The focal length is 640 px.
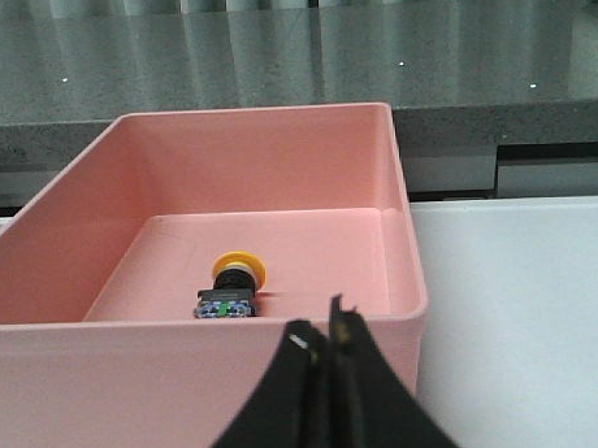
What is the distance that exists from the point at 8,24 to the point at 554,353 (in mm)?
1088

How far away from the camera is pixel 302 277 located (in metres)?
0.49

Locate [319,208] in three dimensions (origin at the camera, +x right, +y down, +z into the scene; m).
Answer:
(0.019, -0.014, 0.588)

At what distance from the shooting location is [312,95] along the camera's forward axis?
2.006ft

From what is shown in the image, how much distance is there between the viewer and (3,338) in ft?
0.96

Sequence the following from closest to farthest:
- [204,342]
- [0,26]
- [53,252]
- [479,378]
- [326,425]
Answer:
[326,425] → [204,342] → [479,378] → [53,252] → [0,26]

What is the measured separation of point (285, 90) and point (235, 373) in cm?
39.7

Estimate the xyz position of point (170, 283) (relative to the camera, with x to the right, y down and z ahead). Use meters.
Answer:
(-0.098, 0.045, 0.495)

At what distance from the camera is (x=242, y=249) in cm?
53.5

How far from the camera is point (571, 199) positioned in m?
0.58

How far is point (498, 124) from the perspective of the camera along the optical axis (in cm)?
55.6

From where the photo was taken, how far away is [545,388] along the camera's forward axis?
0.37 m

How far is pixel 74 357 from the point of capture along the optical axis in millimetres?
296

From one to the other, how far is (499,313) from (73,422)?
0.28 meters

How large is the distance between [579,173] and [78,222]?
1.418ft

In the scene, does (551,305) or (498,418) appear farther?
(551,305)

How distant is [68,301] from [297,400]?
1.291ft

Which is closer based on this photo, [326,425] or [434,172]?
[326,425]

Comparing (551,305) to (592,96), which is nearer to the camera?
(551,305)

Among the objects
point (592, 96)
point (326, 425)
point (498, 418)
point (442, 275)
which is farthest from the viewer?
point (592, 96)

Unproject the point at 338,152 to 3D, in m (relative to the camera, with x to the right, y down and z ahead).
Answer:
(0.035, -0.063, 0.562)

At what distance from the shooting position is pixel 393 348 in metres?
0.28
